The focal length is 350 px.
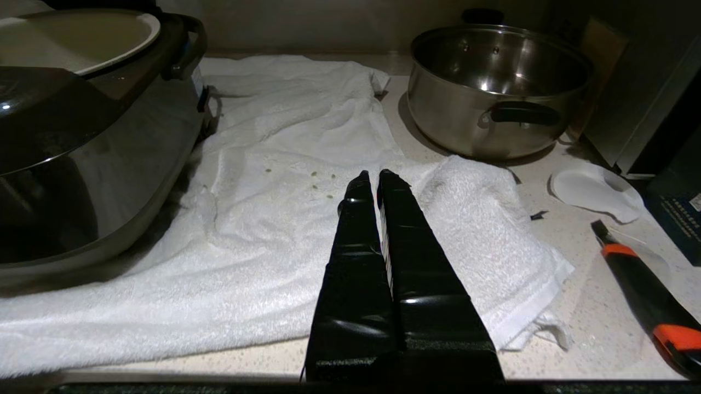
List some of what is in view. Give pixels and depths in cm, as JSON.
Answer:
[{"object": "orange-black utility knife", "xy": [651, 306], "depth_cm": 33.8}, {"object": "white dish", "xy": [594, 191], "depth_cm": 46.5}, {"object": "cooker", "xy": [82, 153], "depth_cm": 26.6}]

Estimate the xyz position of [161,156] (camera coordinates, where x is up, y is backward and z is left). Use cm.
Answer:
(4.3, -35.4, 19.6)

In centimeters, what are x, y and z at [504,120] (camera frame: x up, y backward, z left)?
(9.0, -40.4, -16.8)

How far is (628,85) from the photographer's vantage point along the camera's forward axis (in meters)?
0.446

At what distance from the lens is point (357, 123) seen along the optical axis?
0.550m

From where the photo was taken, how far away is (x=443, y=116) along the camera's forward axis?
18.67 inches

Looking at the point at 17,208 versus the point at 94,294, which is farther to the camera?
the point at 94,294

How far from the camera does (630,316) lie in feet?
1.136

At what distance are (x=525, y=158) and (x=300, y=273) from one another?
0.364 m

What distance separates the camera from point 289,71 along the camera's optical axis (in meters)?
0.641

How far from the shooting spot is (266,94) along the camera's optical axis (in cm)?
58.6

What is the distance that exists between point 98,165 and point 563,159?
0.557 m

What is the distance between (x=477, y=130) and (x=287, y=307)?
1.053 ft

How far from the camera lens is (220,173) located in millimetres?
450

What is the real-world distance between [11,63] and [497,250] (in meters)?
0.596

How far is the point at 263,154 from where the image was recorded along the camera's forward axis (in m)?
0.483

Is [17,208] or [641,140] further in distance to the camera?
[641,140]
